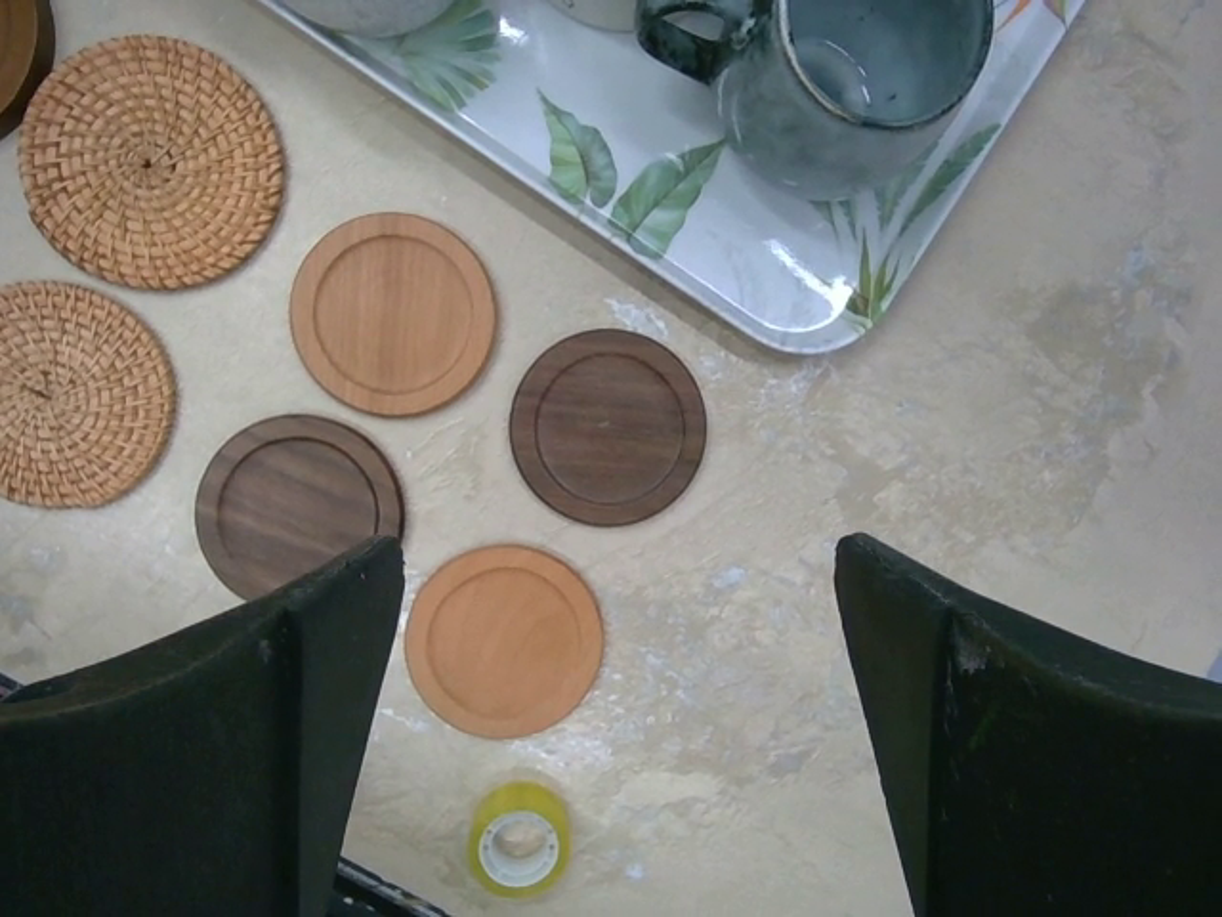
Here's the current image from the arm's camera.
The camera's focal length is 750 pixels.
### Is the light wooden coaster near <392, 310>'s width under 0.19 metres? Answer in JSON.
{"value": true}

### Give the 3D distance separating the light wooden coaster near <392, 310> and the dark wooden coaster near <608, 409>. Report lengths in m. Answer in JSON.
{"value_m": 0.106}

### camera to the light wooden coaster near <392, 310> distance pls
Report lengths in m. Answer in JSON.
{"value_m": 0.333}

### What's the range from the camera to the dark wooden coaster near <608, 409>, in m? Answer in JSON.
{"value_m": 0.344}

